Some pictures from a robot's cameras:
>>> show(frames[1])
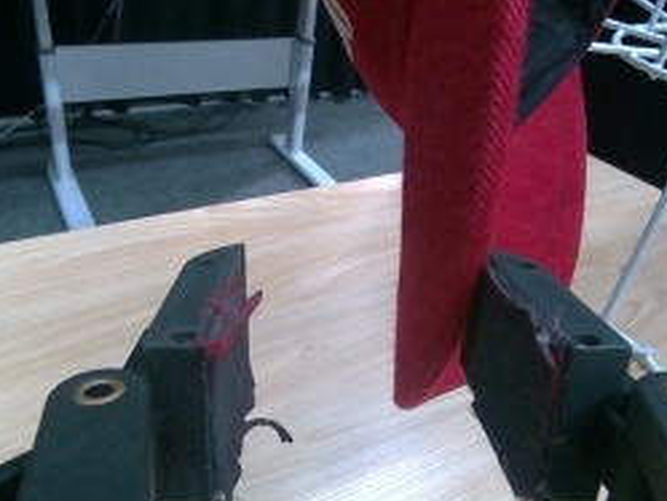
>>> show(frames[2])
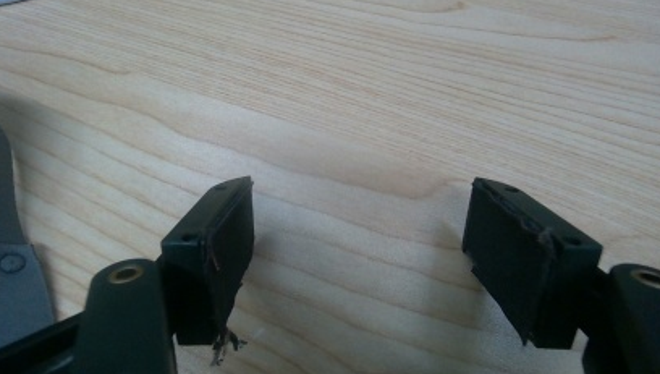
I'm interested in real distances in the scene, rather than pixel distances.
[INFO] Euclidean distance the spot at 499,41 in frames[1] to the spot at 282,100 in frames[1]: 249 cm.
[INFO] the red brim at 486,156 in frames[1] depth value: 9 cm.
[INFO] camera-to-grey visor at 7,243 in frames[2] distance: 10 cm.
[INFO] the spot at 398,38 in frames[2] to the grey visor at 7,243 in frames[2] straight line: 16 cm.
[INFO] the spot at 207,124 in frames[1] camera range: 218 cm.
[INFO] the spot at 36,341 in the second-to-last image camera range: 34 cm.
